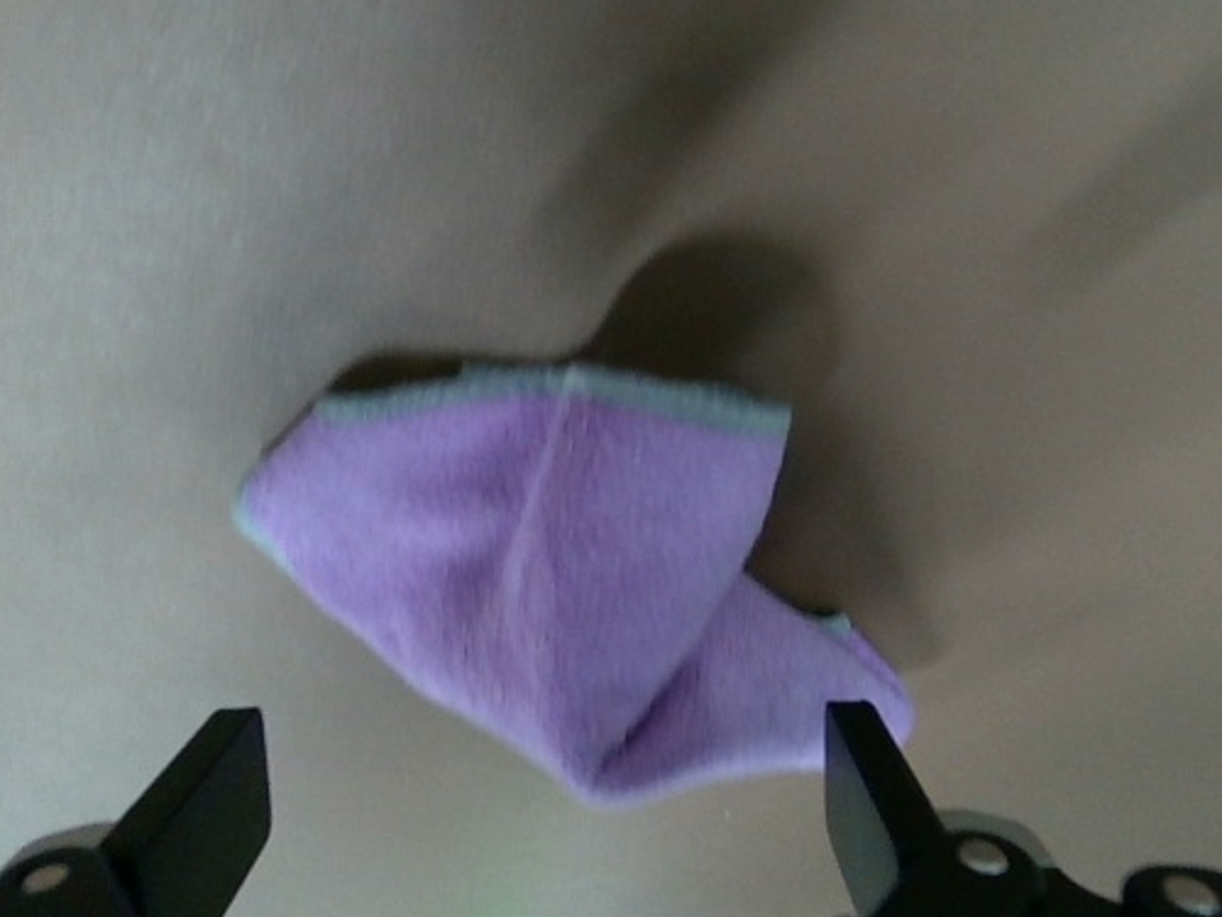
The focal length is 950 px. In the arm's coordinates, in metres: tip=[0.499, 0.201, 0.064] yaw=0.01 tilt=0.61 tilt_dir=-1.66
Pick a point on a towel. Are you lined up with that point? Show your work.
Towel: at (534, 536)
Spot straight below the gripper: (568, 557)
Gap right in the picture ≈ -0.008 m
Gap up in the picture ≈ -0.004 m
Picture right, in the arm's axes = (cos(yaw), sin(yaw)) = (cos(0.01), sin(0.01)) = (1.000, 0.010)
Picture up, in the arm's axes = (-sin(yaw), cos(yaw)) = (-0.010, 1.000)
Move = gap right · picture right + gap up · picture up = -0.008 · (1.000, 0.010) + (-0.004) · (-0.010, 1.000) = (-0.008, -0.004) m
Goal = tip + move = (0.499, 0.201) + (-0.008, -0.004) = (0.491, 0.197) m
Distance to move = √((-0.008)² + (-0.004)²) = 0.009 m
Lined up (within 0.02 m)? 0.009 < 0.02, so yes
